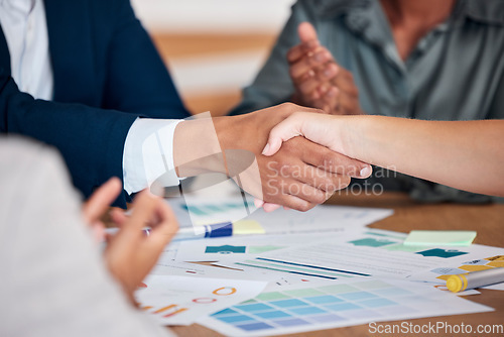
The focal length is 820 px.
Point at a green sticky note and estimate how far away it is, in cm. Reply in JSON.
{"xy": [439, 237], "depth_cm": 94.6}
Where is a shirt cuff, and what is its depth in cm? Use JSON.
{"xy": [149, 154], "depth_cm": 93.1}
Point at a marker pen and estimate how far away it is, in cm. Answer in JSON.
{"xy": [193, 231], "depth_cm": 96.6}
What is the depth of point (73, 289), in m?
0.570
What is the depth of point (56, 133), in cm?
92.9
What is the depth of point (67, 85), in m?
1.157
